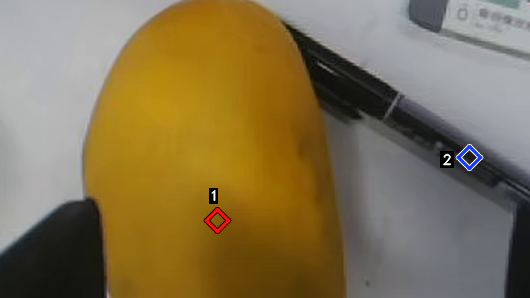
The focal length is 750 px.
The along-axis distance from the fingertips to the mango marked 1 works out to 30 millimetres.
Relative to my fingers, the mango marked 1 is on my left.
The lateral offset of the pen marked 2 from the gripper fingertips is 51 millimetres right.
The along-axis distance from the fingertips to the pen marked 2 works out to 99 millimetres.
